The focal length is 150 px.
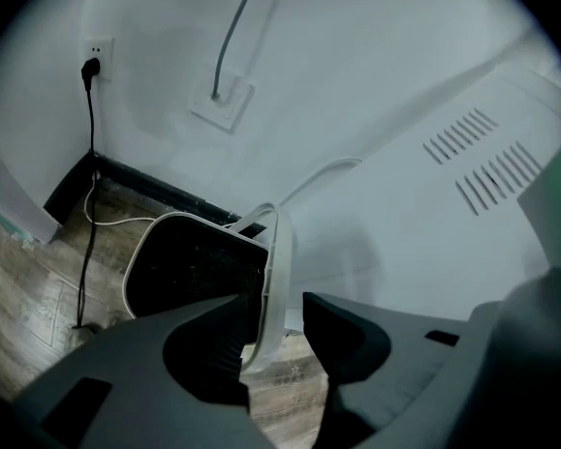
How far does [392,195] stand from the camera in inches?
7.78

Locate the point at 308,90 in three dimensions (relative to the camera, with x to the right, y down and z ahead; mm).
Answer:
(42, -194, 166)

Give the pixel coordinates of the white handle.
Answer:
(277, 270)

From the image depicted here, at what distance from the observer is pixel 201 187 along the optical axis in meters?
0.333

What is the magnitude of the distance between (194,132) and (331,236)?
32.6 centimetres

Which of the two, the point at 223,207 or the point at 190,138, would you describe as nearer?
the point at 190,138

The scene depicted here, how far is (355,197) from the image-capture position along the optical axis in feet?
0.827

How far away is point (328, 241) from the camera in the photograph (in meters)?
0.277

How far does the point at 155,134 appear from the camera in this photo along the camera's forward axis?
210 mm

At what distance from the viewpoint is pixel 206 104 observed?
17.9 cm

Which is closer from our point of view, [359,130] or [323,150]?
[359,130]

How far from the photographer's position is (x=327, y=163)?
0.884ft

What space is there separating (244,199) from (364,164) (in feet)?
0.940

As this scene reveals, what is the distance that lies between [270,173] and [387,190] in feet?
0.730

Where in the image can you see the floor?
(15, 289)

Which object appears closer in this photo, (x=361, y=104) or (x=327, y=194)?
(x=361, y=104)

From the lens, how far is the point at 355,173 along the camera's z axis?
26.1 centimetres

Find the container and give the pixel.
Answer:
(195, 264)

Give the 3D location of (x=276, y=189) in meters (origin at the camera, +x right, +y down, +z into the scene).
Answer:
(-0.009, -0.083, 0.337)

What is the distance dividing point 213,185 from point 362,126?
33.4 centimetres
